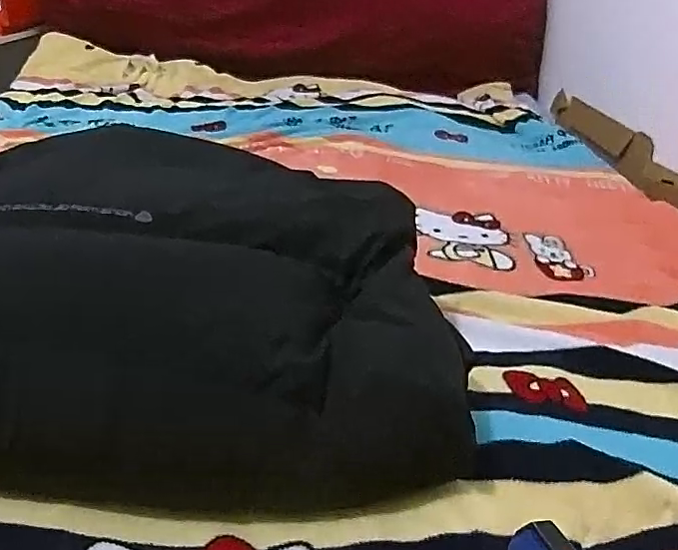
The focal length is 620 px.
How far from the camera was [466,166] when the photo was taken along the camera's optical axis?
1193 mm

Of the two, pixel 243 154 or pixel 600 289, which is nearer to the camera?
pixel 243 154

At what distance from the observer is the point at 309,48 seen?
1703 millimetres

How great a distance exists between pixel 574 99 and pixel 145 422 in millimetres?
1577

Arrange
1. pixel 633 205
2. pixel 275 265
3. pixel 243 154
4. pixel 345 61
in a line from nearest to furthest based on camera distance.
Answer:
pixel 275 265
pixel 243 154
pixel 633 205
pixel 345 61

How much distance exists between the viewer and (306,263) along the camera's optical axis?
40.3 centimetres

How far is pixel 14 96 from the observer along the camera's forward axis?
55.98 inches

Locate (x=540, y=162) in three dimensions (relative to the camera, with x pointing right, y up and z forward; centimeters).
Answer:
(42.9, 24.2, 124.3)

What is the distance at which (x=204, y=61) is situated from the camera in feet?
5.571

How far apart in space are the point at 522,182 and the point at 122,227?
0.911m

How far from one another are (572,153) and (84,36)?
4.546 ft

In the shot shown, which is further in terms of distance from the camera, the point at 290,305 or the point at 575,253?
the point at 575,253

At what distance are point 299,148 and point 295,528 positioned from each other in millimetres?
904

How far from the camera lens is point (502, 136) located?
1438mm

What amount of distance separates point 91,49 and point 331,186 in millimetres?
1454

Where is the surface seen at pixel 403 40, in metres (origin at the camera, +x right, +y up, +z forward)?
(0.204, 0.686, 1.711)

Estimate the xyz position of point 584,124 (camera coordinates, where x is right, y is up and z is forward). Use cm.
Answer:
(64.4, 39.9, 148.4)

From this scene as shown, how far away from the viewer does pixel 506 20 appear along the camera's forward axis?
171.1 centimetres

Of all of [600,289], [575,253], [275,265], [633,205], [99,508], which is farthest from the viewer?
[633,205]

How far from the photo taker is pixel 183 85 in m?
1.559

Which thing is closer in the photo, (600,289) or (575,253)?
(600,289)

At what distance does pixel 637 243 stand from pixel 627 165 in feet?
1.437

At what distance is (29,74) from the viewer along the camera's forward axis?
1.553 meters
